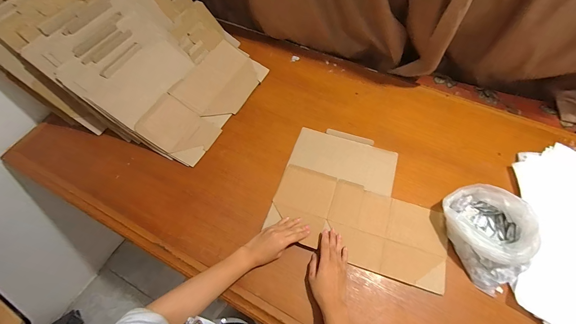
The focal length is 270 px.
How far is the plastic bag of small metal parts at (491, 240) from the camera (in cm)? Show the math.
Endpoints: (461, 187), (513, 283)
Physical span ≈ 22.5 cm
Span in the image = √((513 − 461)² + (283 − 187)²) = 109 px
Distance = focal length × physical span / span in the image = 270 × 22.5 / 109 = 55.7 cm
